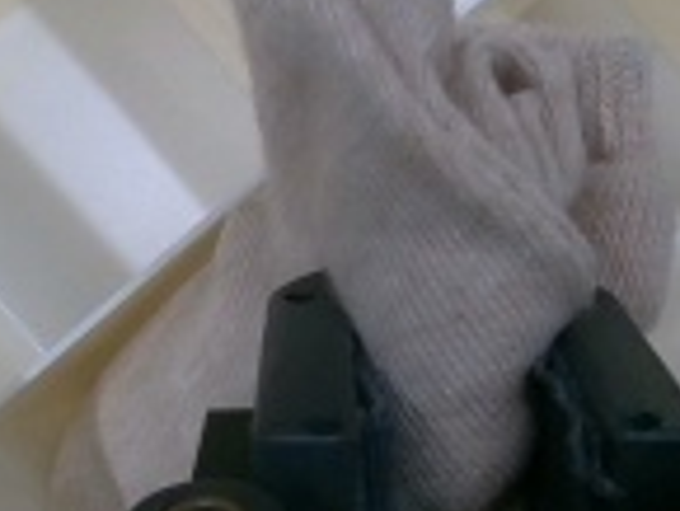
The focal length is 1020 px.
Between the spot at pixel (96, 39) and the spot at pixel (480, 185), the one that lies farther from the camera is the spot at pixel (96, 39).
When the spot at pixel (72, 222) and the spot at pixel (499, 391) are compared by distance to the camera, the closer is the spot at pixel (499, 391).
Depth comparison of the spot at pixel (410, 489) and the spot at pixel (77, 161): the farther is the spot at pixel (77, 161).
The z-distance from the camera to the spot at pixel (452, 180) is 0.082 m.
